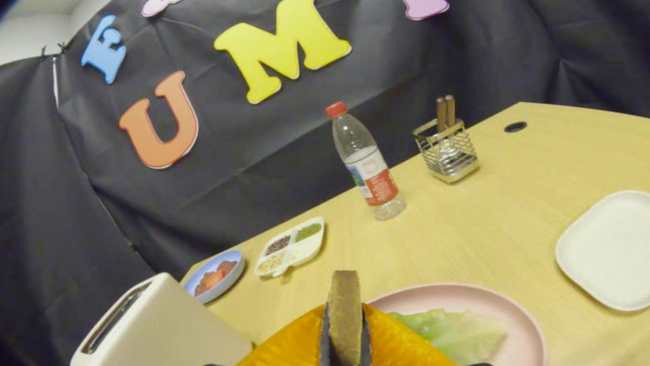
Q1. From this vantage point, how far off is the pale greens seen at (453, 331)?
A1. 16.3 cm

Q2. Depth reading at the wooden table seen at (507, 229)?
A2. 26.0 cm

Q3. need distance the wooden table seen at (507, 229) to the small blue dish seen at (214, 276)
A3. 56.7 cm

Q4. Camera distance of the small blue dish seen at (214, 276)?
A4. 53.9 cm

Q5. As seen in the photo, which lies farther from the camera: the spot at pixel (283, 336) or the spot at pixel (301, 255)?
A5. the spot at pixel (301, 255)

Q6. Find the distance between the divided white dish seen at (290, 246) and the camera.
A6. 52.6 cm

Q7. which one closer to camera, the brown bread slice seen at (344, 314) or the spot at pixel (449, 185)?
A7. the brown bread slice seen at (344, 314)

